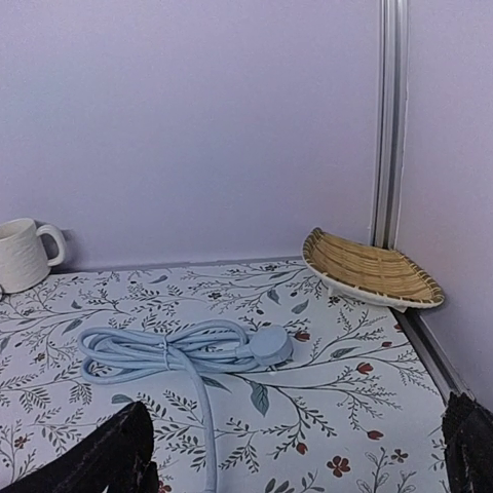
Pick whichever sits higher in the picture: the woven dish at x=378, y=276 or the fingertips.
In the picture, the woven dish at x=378, y=276 appears higher than the fingertips.
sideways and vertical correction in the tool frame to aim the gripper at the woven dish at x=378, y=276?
Move the gripper 10.9 cm right and 14.0 cm down.
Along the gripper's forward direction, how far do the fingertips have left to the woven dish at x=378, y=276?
Around 32.3 cm to go.
